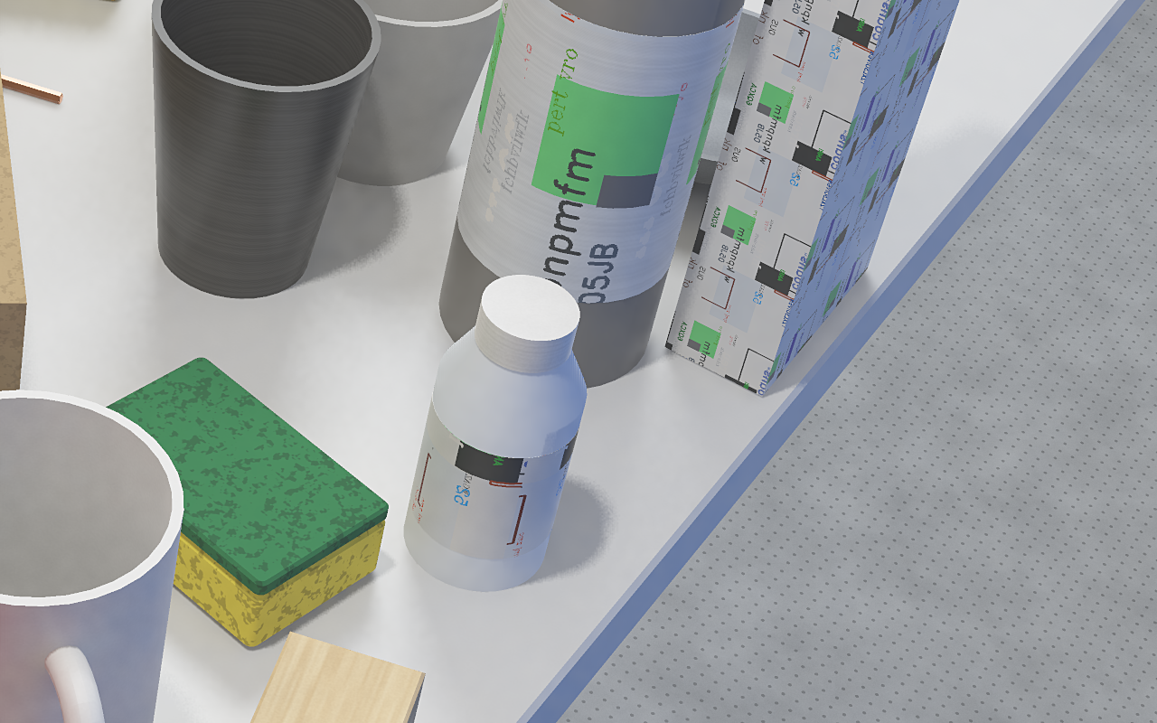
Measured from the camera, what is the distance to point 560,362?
0.829 m

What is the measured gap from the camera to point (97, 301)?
942 mm

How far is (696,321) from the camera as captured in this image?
3.176 feet

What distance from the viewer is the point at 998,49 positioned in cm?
117.2

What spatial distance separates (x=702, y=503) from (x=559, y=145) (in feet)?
0.434

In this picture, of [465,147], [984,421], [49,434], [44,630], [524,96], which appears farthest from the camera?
[984,421]

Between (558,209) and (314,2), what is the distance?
11.8 centimetres

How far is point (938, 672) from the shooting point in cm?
197.6

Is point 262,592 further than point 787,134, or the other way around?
point 787,134

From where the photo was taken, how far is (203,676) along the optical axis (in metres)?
0.826

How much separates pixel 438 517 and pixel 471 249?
11.5 centimetres

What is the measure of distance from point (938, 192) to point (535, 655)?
1.041 feet

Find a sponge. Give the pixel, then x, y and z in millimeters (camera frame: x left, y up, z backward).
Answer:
[255, 503], at (99, -43, -842)

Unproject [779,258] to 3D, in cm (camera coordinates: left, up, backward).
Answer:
(-6.8, 3.5, -93.6)

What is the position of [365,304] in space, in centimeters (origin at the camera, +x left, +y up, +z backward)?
(7.5, 2.0, -96.8)

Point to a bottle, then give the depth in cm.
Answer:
(498, 439), 83.2 cm

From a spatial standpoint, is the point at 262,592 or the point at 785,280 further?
the point at 785,280

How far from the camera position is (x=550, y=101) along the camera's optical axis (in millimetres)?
880

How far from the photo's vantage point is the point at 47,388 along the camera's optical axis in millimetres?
905
